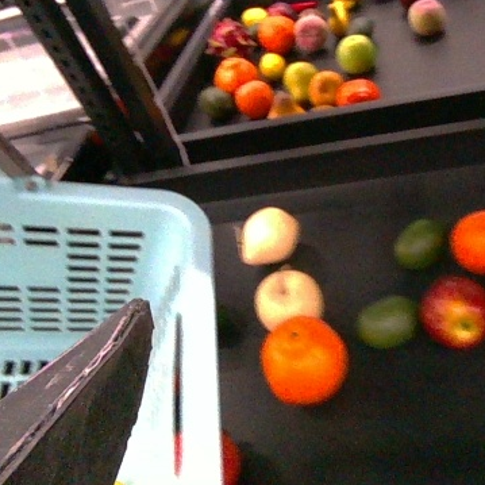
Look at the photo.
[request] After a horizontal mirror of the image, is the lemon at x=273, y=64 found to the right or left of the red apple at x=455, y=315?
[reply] Right.
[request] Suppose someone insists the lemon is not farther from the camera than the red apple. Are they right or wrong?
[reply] Wrong.
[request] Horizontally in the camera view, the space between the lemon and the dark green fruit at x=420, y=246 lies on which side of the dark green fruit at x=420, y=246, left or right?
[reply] Left.
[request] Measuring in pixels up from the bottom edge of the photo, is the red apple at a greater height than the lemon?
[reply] No.
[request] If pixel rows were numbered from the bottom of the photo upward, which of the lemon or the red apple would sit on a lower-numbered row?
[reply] The red apple.
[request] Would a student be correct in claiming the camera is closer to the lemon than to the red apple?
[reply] No.
